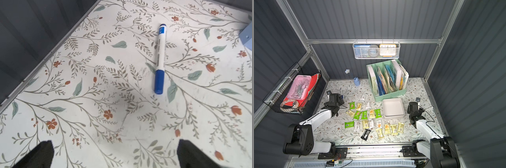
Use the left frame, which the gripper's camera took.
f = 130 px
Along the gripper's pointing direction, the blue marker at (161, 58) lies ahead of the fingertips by 16 cm.
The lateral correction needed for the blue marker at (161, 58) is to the right.
